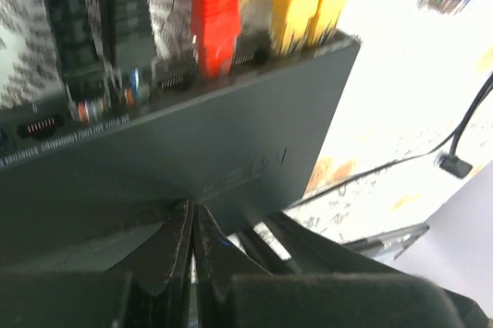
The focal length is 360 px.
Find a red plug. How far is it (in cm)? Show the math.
Location: (215, 28)
Opposite edges: (191, 10), (239, 10)
Size in the image = 239 − 191 = 48 px
Physical size ≈ 1.4 cm
Distance = focal length × physical size / size in the image = 360 × 1.4 / 48 = 10.5 cm
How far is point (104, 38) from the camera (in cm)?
10.0
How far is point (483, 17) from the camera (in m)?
0.223
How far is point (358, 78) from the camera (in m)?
0.198
